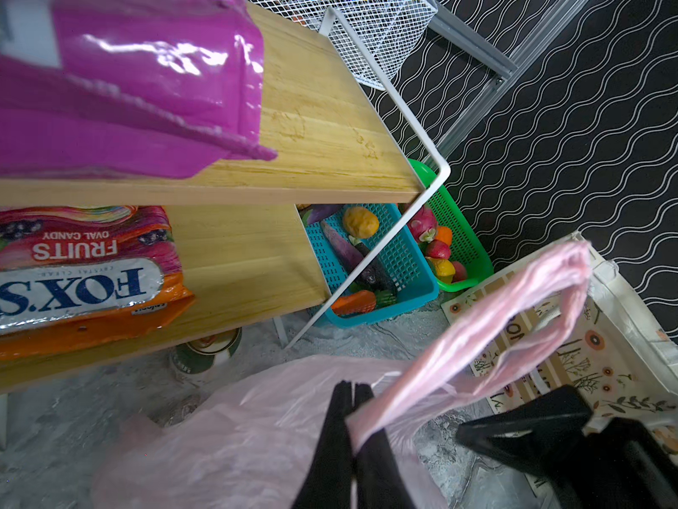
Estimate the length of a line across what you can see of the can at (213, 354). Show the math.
Physical size ≈ 6.6 cm
Edges: (174, 367), (236, 348)
Apparent size = sqrt((236 - 174)^2 + (367 - 348)^2) = 65 px
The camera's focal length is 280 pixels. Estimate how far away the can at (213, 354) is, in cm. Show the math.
Distance from the camera = focal length * physical size / apparent size = 280 * 6.6 / 65 = 28.4 cm
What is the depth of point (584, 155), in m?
0.599
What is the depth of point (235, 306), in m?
0.270
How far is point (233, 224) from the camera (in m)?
0.317
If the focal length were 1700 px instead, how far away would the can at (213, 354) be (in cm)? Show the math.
Distance from the camera = focal length * physical size / apparent size = 1700 * 6.6 / 65 = 172.6 cm
